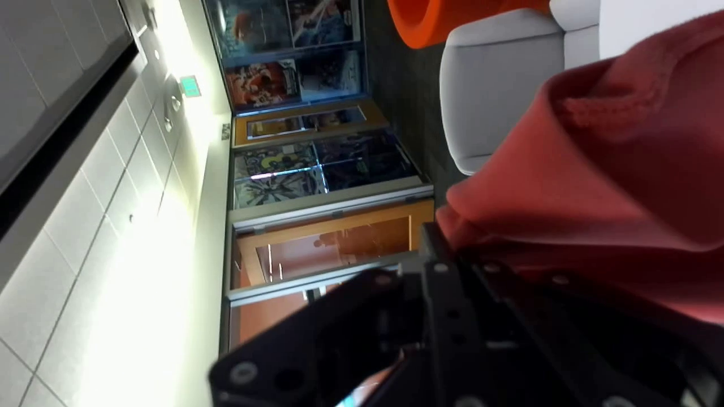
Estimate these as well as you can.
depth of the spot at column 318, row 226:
3.83 m
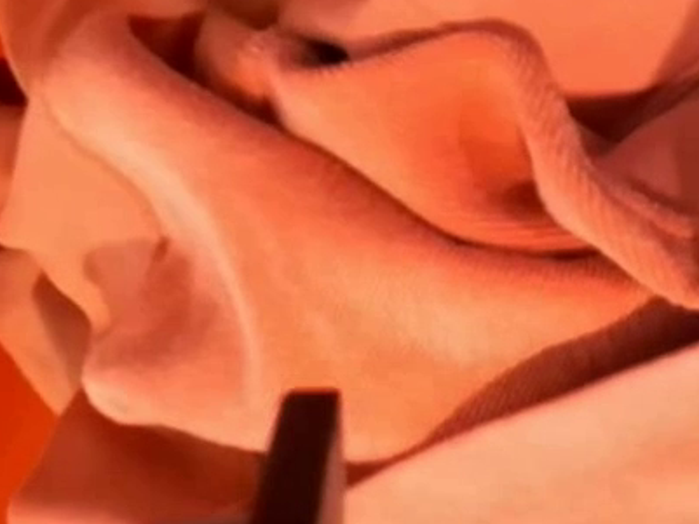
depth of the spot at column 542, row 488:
0.28 m
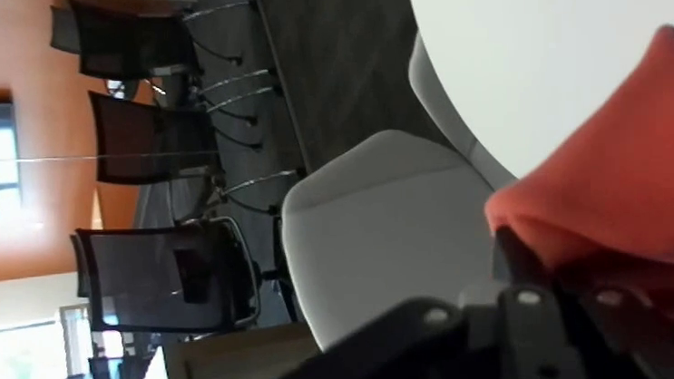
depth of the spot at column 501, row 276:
0.15 m
